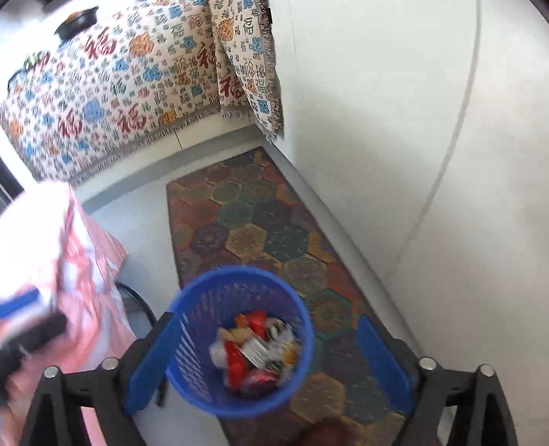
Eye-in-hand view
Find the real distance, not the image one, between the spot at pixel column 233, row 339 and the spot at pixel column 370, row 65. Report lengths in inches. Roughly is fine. Somewhere around 23 in.
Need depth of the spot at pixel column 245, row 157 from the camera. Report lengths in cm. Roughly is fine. Looks like 103 cm.
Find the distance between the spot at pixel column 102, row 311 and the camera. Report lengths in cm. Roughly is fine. The spot at pixel column 102, row 311 sits about 29 cm away.
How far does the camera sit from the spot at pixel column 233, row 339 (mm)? The camera is 458 mm from the spot at pixel column 233, row 339.
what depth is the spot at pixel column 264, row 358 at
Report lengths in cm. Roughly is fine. Maybe 41 cm.
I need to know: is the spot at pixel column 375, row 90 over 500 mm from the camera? nope
